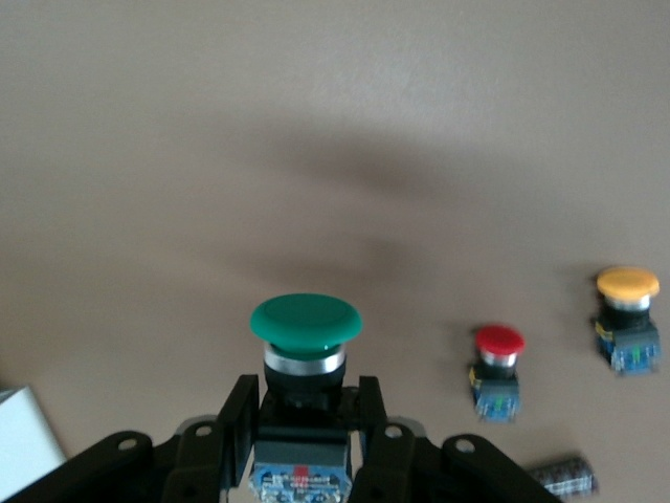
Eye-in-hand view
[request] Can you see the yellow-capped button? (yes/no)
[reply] yes
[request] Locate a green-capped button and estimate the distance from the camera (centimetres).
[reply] (307, 320), 15.3 cm
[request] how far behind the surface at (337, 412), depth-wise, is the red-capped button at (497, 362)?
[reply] approx. 17.6 cm
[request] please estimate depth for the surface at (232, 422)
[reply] approx. 12.4 cm
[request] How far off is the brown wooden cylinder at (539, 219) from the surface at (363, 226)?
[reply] no brown wooden cylinder in view
